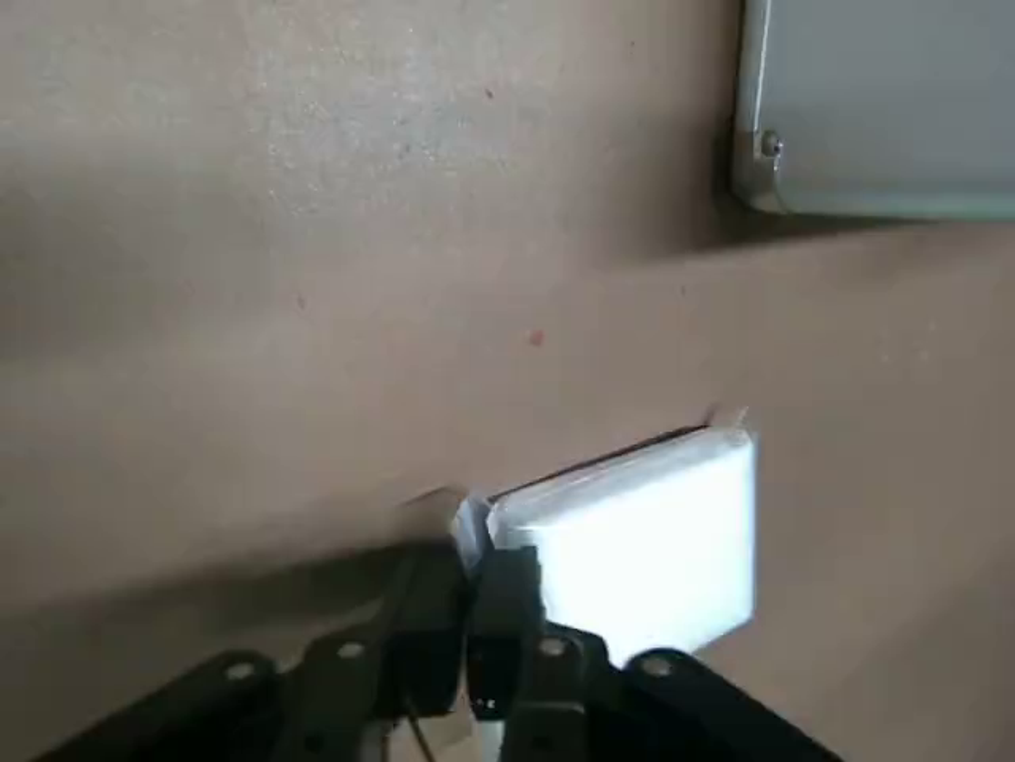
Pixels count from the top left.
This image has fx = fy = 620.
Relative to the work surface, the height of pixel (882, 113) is 5 centimeters.
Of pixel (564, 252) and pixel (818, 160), pixel (564, 252) is lower.
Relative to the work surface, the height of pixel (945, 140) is 6 centimeters.
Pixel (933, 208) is 6 centimeters above the work surface.
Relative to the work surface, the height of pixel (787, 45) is 2 centimeters.
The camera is 14 centimeters above the work surface.
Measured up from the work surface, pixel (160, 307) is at 0 centimeters.
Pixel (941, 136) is 6 centimeters above the work surface.
